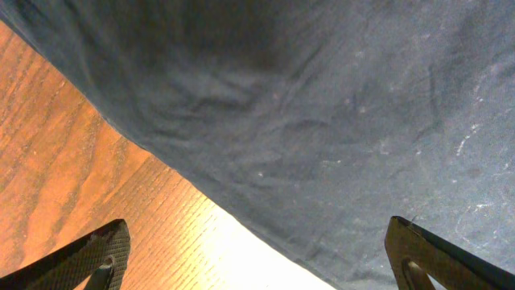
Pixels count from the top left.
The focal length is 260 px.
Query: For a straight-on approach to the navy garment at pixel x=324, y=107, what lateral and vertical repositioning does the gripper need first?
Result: Jog 4.7 cm to the right and 1.9 cm up.
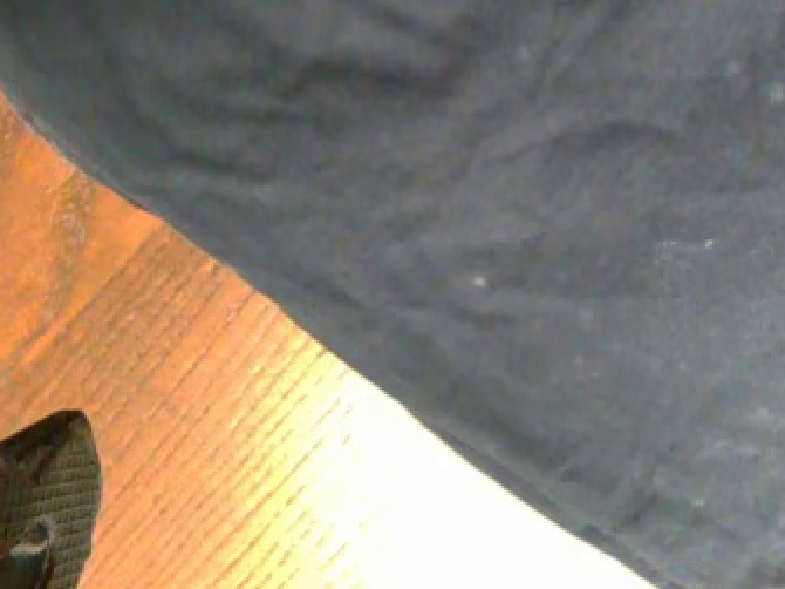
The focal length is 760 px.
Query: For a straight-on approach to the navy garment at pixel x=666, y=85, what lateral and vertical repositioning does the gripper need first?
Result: Jog 4.7 cm to the right and 1.9 cm up.
